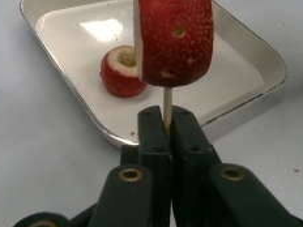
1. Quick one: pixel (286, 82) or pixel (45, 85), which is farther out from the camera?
Pixel (286, 82)
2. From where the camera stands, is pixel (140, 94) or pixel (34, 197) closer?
Pixel (34, 197)
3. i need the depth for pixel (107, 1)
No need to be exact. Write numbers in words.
Two hundred thirty-four millimetres
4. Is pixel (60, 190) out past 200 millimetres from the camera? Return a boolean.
False
